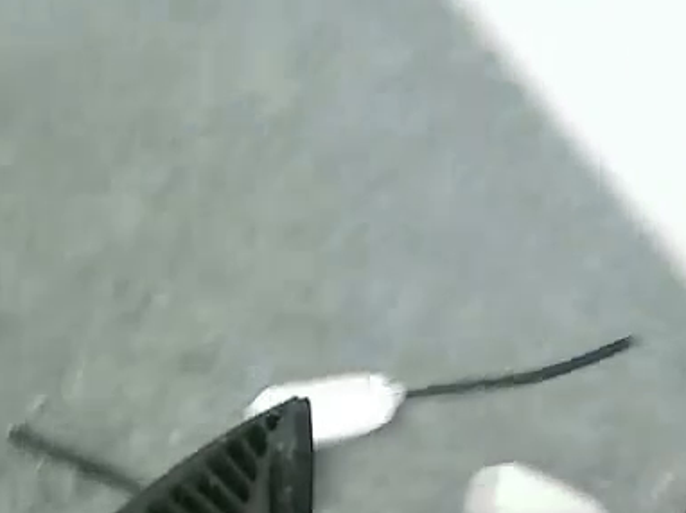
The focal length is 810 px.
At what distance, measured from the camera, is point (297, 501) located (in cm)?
11.7

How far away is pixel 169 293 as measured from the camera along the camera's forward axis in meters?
0.315

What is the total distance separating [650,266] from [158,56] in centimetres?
24.0

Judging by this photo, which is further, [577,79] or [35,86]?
[577,79]

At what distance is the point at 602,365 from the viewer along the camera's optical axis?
35.5cm

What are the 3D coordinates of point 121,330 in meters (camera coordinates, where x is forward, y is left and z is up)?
(0.306, 0.082, -0.028)

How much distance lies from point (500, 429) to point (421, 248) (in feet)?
0.274

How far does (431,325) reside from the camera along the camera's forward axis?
0.338 m

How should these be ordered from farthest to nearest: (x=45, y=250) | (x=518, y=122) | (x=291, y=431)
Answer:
(x=518, y=122), (x=45, y=250), (x=291, y=431)

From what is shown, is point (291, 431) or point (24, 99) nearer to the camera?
point (291, 431)

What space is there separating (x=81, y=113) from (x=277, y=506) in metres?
0.251

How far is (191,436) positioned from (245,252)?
0.075 metres

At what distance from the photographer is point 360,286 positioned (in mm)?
336

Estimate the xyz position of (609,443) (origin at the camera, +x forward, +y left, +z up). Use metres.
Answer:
(0.344, -0.116, -0.081)

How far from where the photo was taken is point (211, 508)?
99 millimetres

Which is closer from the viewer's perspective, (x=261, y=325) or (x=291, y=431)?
(x=291, y=431)

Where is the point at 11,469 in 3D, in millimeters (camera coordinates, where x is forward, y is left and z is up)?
(283, 113, -73)

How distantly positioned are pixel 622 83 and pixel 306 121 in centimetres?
15.5

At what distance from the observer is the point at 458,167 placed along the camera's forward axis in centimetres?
36.5

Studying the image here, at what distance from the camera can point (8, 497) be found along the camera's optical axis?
0.280 metres

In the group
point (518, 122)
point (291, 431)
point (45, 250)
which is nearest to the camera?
point (291, 431)

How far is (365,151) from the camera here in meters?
0.355

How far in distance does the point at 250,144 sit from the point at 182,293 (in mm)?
70
